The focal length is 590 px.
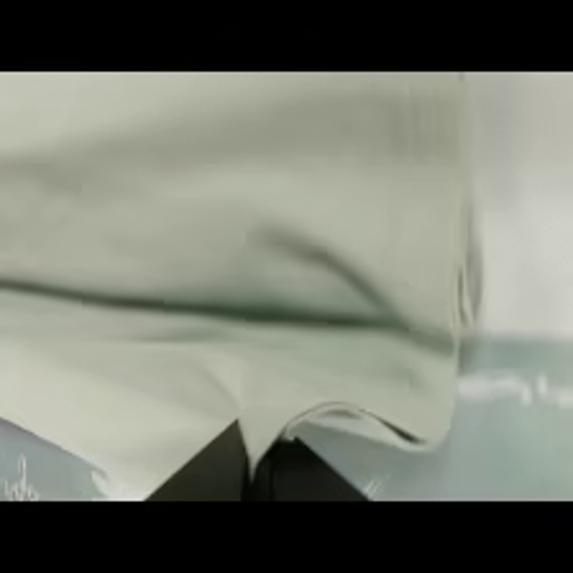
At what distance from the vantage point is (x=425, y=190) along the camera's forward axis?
0.718 ft

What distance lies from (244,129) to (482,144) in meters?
0.089

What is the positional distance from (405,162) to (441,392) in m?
0.094

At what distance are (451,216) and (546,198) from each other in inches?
1.23

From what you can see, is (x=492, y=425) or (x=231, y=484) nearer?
(x=231, y=484)

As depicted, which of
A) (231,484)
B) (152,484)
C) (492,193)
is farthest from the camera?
(152,484)

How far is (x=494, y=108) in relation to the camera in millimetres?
199

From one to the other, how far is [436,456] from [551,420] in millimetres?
49

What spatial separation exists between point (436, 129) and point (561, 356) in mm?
94

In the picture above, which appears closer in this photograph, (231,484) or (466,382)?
(231,484)

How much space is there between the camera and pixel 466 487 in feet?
0.815

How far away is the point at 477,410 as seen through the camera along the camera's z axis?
23.6 cm

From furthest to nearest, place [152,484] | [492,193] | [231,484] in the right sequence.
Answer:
[152,484] → [492,193] → [231,484]

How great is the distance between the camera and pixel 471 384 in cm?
23.4

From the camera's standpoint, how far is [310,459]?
156 mm

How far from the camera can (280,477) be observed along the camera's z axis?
148 millimetres

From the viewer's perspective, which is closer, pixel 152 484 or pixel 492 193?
pixel 492 193

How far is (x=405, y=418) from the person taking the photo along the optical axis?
0.821 feet

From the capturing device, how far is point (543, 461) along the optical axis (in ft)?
0.748

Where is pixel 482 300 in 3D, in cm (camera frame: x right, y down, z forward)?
(8.8, -0.7, 22.1)

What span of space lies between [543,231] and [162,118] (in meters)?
0.151

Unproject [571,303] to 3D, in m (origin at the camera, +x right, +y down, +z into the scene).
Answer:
(0.113, -0.005, 0.206)

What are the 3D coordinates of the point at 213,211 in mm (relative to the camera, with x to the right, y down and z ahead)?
(-15, -45, 244)
